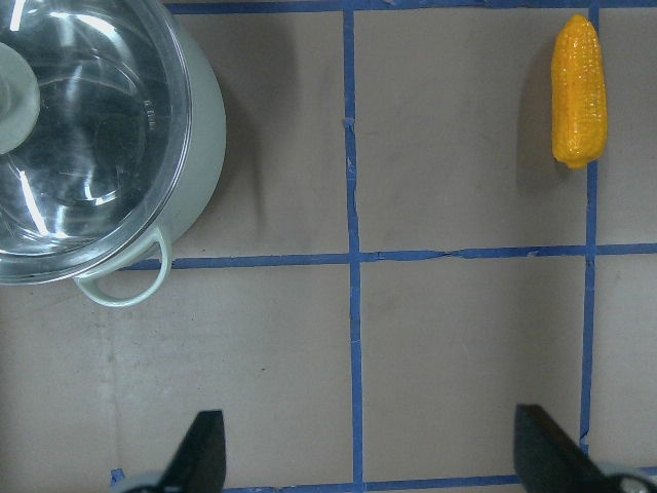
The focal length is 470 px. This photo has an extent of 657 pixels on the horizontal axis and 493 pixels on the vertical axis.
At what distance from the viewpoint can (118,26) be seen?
0.37 m

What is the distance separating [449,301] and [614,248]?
0.17 m

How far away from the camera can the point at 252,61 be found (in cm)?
44.5

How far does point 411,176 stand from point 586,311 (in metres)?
0.23

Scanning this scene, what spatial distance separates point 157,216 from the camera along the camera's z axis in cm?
32.6

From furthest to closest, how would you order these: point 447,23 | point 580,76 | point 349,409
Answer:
1. point 349,409
2. point 447,23
3. point 580,76

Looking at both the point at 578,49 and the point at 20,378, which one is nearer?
the point at 578,49

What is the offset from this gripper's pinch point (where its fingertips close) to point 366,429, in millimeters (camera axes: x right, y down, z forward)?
(22, 129, 322)

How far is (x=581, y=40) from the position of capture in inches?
16.61

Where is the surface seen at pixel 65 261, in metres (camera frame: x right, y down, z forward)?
(-0.187, 0.013, 0.328)

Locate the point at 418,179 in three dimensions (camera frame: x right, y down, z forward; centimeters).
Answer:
(8.1, -6.2, 46.0)

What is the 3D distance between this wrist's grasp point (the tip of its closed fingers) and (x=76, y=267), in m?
0.25

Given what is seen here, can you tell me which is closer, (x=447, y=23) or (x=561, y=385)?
(x=447, y=23)

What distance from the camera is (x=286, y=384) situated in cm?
47.5

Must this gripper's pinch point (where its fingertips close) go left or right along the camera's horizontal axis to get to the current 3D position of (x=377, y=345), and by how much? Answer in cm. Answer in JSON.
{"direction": "right", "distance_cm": 3.2}

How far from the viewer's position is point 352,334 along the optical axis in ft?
1.55

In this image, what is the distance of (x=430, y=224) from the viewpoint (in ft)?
1.52

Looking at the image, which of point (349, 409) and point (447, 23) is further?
point (349, 409)

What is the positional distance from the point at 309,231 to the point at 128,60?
21.4cm

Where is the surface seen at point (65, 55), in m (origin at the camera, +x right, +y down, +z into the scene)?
(-0.223, -0.155, 0.390)

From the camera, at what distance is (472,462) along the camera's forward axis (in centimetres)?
48.9

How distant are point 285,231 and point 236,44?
0.18m

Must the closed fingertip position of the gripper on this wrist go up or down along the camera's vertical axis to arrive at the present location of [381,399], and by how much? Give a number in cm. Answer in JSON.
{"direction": "down", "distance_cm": 9.7}

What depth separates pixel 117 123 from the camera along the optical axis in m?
0.41

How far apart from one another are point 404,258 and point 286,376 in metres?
0.17

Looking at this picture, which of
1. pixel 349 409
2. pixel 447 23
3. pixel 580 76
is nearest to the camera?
pixel 580 76

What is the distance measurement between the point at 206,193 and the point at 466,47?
278 mm
